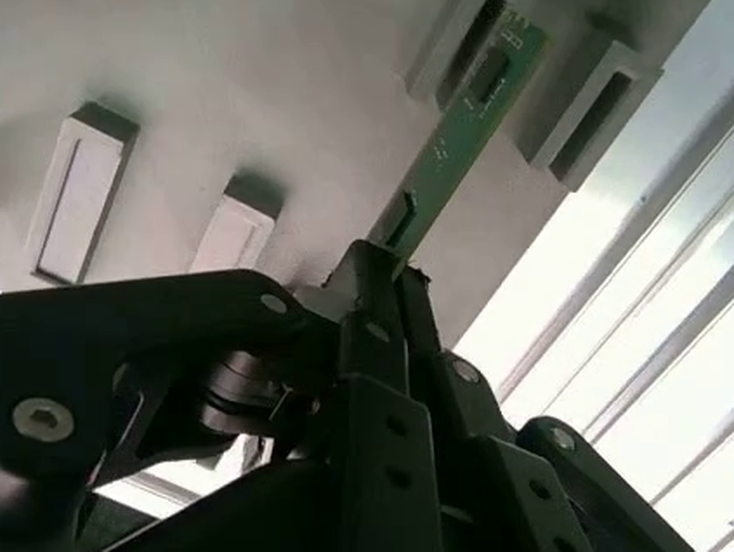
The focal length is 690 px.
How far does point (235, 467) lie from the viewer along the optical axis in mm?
269

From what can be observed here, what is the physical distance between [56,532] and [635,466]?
242 mm

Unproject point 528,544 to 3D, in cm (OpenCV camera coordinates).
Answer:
(1.9, 3.2, 8.0)

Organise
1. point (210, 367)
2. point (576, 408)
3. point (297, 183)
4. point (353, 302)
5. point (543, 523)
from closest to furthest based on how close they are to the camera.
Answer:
1. point (543, 523)
2. point (210, 367)
3. point (353, 302)
4. point (297, 183)
5. point (576, 408)

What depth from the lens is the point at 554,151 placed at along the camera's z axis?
0.591 feet

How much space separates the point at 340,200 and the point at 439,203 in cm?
5.7

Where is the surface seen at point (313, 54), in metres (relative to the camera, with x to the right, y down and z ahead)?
(-0.015, -0.060, 0.190)

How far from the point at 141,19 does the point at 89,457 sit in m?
0.150

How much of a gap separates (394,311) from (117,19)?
118 millimetres

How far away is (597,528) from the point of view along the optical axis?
0.348 feet

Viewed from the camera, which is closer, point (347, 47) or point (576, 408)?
point (347, 47)

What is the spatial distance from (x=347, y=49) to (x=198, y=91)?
43 mm

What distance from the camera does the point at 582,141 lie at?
18.0cm

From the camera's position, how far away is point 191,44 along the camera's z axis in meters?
0.189

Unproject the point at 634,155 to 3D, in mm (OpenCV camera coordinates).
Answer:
(79, -35, 210)

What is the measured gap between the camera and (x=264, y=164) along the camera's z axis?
7.99 inches

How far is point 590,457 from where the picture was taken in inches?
4.60

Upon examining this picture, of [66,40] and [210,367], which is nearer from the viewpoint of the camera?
[210,367]

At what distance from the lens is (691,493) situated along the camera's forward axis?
0.268 metres

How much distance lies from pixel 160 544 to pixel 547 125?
14.9 centimetres

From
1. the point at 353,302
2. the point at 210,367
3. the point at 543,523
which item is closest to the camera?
the point at 543,523

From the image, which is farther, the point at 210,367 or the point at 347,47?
the point at 347,47

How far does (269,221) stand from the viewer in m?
0.200
